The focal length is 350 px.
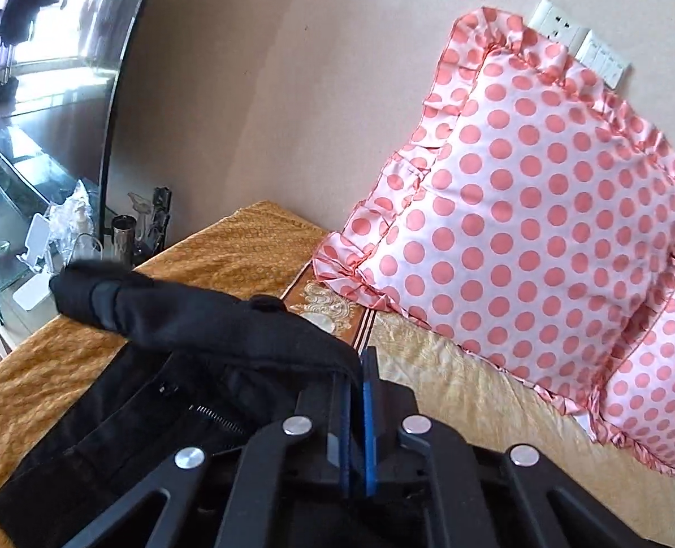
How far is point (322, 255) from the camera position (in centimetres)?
47.1

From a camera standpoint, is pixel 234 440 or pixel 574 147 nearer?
pixel 234 440

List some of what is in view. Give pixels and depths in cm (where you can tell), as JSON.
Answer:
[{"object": "metal cup", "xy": [122, 236], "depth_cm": 58.3}, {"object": "black pants", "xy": [144, 412], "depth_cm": 20.3}, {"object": "bed", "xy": [48, 355]}]

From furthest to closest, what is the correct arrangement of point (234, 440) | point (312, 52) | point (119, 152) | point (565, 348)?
1. point (119, 152)
2. point (312, 52)
3. point (565, 348)
4. point (234, 440)

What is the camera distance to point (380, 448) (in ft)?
0.23

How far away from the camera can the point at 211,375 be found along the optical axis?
0.843 feet

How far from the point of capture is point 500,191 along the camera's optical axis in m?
0.37

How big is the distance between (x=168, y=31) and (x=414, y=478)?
0.76 meters

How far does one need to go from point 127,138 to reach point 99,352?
0.59m

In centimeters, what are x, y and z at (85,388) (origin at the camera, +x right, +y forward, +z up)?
(-19.5, 20.4, -8.7)

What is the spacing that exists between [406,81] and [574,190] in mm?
276

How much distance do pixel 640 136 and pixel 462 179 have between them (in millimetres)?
319

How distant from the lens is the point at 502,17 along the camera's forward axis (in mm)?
342

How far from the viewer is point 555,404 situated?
0.40 metres

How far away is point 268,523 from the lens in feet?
0.15

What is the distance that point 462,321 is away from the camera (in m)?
0.41

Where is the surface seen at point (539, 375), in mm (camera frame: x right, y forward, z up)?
(278, 408, -143)

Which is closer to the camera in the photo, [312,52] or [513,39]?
[513,39]
